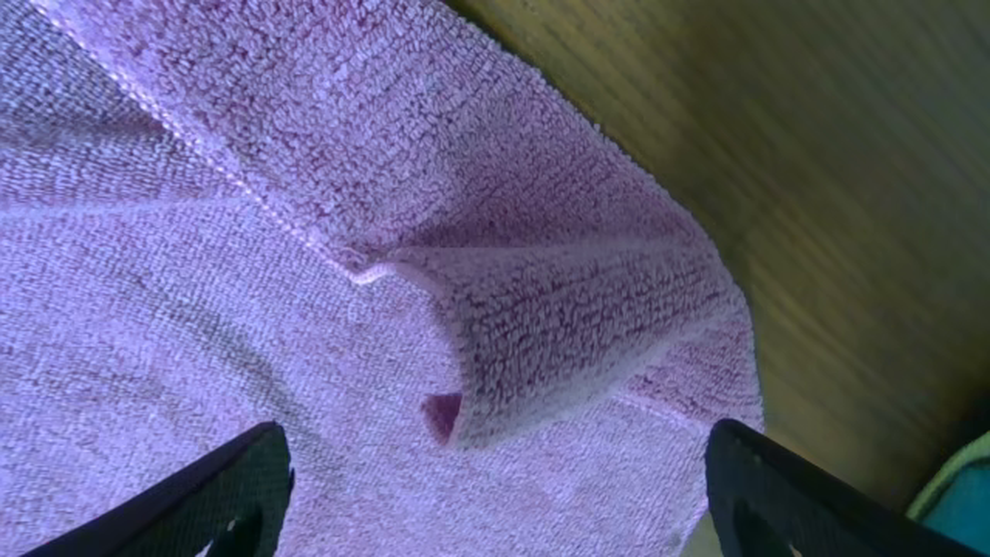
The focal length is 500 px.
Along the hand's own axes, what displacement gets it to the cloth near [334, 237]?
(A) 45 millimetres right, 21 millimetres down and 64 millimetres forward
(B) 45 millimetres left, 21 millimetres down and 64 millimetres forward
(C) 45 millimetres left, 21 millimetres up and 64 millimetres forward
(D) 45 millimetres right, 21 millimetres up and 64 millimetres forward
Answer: C
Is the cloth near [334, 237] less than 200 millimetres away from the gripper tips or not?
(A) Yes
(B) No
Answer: A
